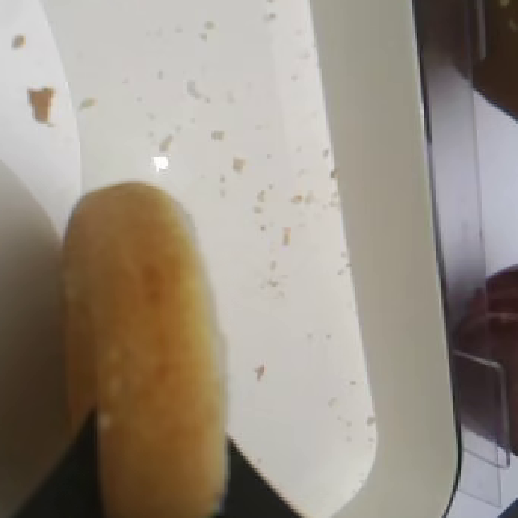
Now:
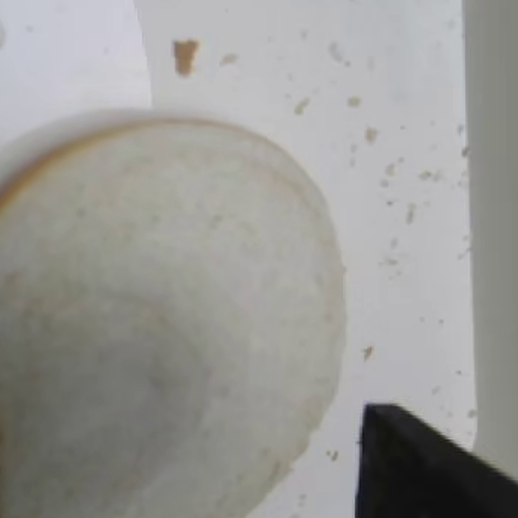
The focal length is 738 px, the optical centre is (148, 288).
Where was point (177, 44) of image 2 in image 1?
[32, 92]
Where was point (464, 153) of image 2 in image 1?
[332, 175]
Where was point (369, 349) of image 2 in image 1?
[260, 369]
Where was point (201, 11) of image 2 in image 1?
[54, 60]
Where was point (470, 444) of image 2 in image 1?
[370, 452]
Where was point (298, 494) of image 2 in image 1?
hidden
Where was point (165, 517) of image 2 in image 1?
out of view
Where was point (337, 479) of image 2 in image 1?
hidden
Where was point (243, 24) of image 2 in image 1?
[98, 70]
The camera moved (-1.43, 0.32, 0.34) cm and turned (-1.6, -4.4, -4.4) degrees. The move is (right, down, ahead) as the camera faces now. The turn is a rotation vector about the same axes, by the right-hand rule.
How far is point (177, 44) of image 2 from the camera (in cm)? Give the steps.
In image 1: (32, 92)
Lens distortion: small
Without the rotation = (32, 92) rotated by (1.6, 4.4, 4.4) degrees = (105, 65)
Disparity in x = 105 - 177 = -72 px
Pixels from centre = 105 - 148 = -43 px
Depth = (focal length * move right - pixels from centre * move ahead) / disparity = (738 * (-1.43) - (-43) * 0.34) / (-72) = (-1055.34 - (-14.62)) / (-72) = -1040.72 / (-72) = 14.5 cm
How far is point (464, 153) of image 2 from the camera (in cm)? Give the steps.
In image 1: (332, 175)
Lens distortion: small
Without the rotation = (332, 175) rotated by (1.6, 4.4, 4.4) degrees = (404, 168)
Disparity in x = 404 - 464 = -60 px
Pixels from centre = 404 - 148 = 256 px
Depth = (focal length * move right - pixels from centre * move ahead) / disparity = (738 * (-1.43) - 256 * 0.34) / (-60) = (-1055.34 - 87.04) / (-60) = -1142.38 / (-60) = 19.0 cm
